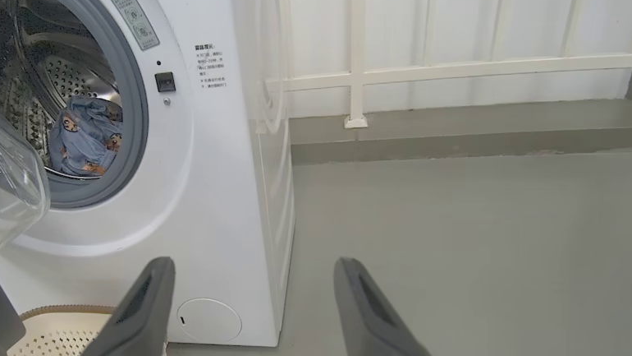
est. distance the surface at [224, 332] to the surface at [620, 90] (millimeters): 1362
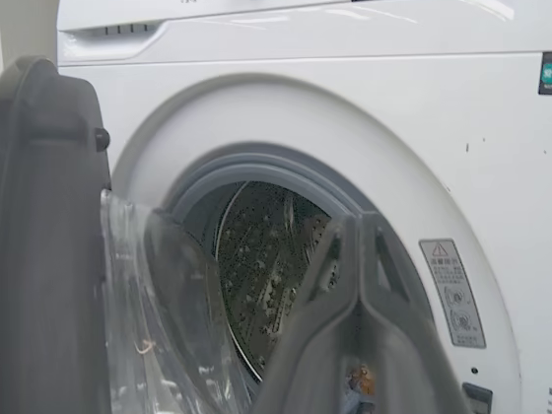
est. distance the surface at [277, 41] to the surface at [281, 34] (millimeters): 6
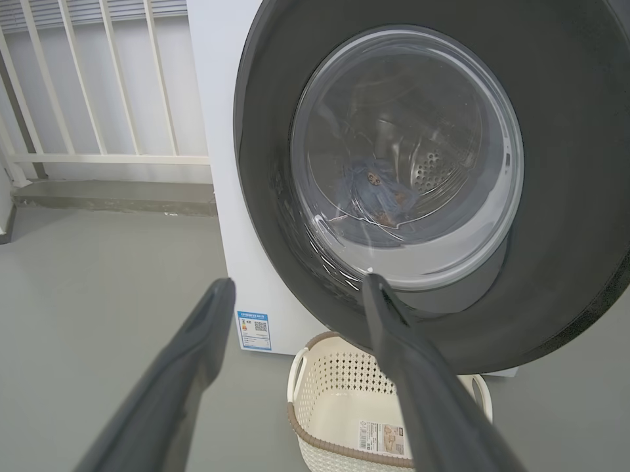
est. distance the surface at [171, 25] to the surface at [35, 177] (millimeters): 1142
